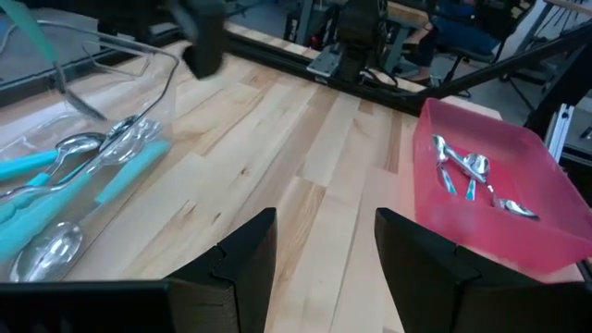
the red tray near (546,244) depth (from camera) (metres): 0.312
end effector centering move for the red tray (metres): 0.249 to the right, then 0.125 down
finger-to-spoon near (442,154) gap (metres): 0.436
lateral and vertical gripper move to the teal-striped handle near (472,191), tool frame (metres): 0.238 to the right, then 0.120 down
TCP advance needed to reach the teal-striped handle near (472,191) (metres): 0.297
